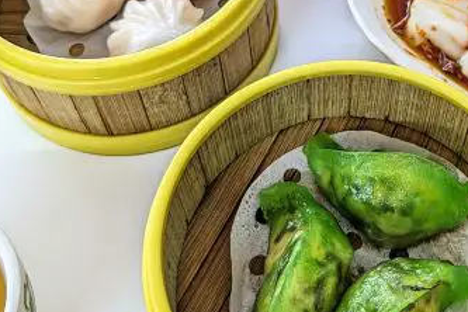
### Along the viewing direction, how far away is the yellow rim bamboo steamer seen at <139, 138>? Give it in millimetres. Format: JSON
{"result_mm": 662}

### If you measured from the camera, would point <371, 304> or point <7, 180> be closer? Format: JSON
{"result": "point <371, 304>"}

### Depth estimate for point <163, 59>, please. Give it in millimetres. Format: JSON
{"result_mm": 622}

